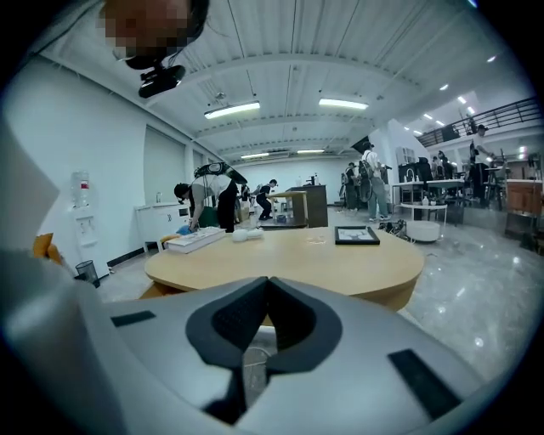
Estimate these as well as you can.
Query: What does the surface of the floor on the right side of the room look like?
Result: It is grey and glossy, with bright reflections of the lights.
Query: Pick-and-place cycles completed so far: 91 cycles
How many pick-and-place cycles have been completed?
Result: 91 cycles
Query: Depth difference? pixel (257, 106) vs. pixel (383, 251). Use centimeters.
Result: ~186 centimetres.
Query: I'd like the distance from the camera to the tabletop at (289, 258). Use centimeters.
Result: ~36 centimetres.
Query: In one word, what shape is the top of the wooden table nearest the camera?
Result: Oval
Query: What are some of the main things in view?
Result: Wooden table, people, ceiling lights, gripper, water dispenser
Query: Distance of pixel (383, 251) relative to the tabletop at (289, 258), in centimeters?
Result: ~29 centimetres.
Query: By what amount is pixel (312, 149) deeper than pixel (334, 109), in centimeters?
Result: ~209 centimetres.
